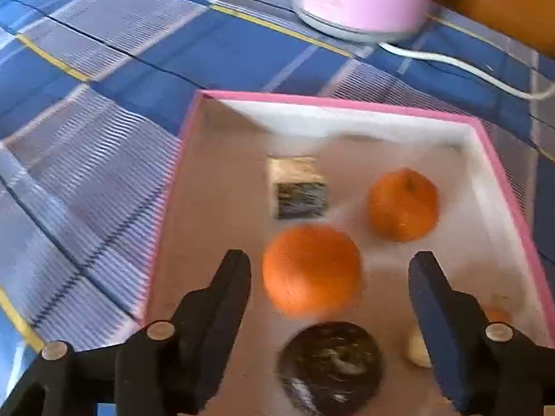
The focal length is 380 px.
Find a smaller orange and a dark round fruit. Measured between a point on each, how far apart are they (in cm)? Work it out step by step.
Smaller orange: at (402, 204), depth ≈ 18.3 cm
Dark round fruit: at (331, 369), depth ≈ 12.9 cm
Difference across the image ≈ 6.9 cm
Depth difference = 18.3 - 12.9 = 5.4 cm
Straight-line distance = sqrt(difference across the image^2 + depth difference^2) = sqrt(6.9^2 + 5.4^2) = 8.8 cm
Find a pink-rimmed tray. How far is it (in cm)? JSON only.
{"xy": [463, 182], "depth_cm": 24.0}
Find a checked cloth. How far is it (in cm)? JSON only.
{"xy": [100, 76], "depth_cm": 26.5}
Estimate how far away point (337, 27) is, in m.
0.333
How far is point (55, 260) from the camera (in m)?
0.155
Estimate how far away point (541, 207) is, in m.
0.245
